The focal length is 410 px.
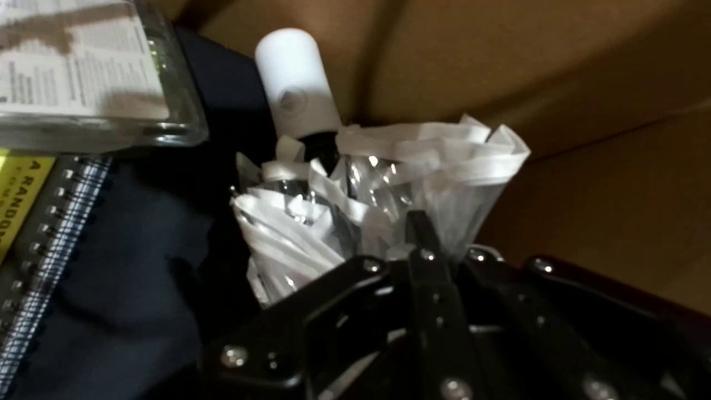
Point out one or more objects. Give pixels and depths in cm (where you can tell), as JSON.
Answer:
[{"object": "clear plastic package", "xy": [84, 73]}, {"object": "umbrella", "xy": [300, 222], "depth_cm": 17.7}, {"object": "white handle", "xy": [300, 91], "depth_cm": 20.9}, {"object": "spiral notebook", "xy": [56, 245], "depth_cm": 18.5}]

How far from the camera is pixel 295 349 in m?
0.09

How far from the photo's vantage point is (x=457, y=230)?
0.15m

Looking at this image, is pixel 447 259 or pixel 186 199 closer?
pixel 447 259

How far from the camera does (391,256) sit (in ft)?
0.51

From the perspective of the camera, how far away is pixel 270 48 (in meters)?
0.22

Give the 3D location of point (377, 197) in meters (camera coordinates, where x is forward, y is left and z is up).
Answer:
(0.172, -0.008, 0.001)

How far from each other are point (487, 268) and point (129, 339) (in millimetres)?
173

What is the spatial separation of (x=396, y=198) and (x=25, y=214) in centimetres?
16.2

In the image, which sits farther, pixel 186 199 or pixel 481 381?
pixel 186 199

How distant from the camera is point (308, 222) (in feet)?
0.59

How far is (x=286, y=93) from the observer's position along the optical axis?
0.691 ft

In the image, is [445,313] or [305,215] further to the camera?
[305,215]

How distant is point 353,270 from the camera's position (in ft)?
0.39

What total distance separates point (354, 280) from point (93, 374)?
0.502ft

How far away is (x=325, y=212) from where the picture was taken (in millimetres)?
177

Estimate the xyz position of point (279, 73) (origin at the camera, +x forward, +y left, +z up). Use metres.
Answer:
(0.214, 0.041, 0.067)

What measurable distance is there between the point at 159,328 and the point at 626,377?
0.20 metres
